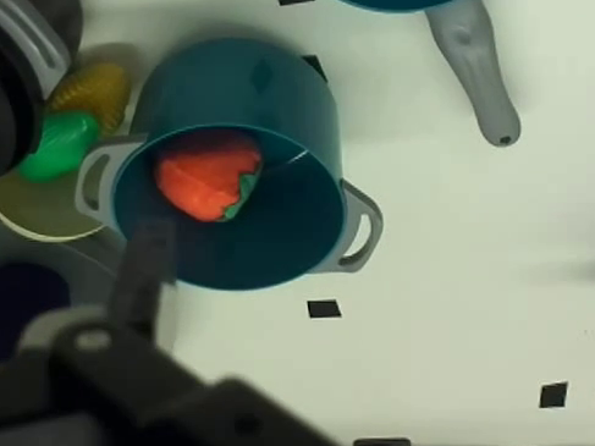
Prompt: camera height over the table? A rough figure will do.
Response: roughly 385 millimetres

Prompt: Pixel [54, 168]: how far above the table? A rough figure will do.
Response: roughly 47 millimetres

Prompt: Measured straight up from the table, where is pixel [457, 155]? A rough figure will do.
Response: roughly 0 millimetres

